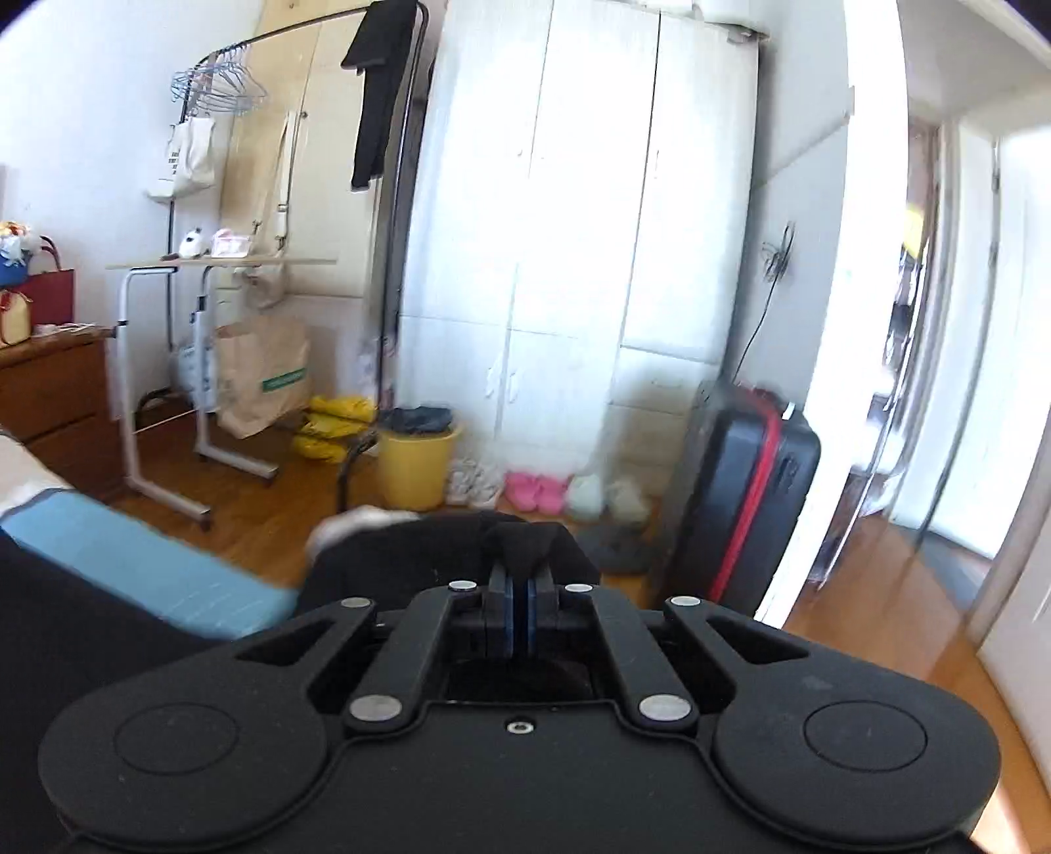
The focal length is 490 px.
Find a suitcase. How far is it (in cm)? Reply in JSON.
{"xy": [742, 478], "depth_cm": 77.0}
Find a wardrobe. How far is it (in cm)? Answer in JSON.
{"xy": [585, 176], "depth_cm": 131.8}
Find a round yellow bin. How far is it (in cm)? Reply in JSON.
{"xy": [414, 464], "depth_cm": 131.9}
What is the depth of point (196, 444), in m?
1.45
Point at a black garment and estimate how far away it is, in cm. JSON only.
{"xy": [381, 45], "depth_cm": 92.4}
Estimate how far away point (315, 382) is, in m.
1.69
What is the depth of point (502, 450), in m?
1.66
